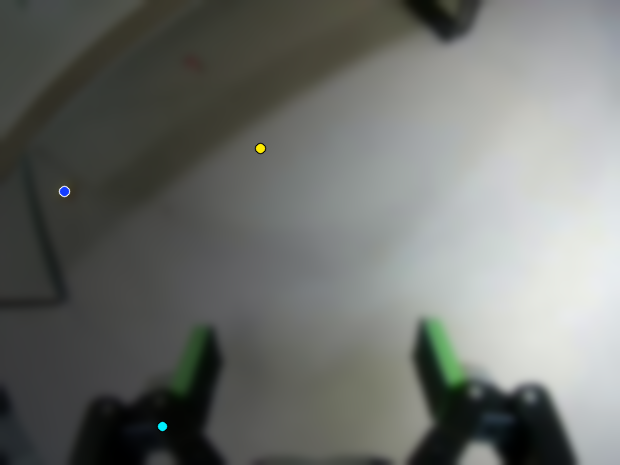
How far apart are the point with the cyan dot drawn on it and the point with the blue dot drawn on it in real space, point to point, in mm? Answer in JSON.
{"answer_mm": 296}
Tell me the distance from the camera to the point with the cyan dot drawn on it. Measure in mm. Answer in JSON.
{"answer_mm": 79}
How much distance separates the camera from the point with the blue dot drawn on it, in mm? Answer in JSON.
{"answer_mm": 279}
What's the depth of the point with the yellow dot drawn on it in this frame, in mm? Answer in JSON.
{"answer_mm": 253}
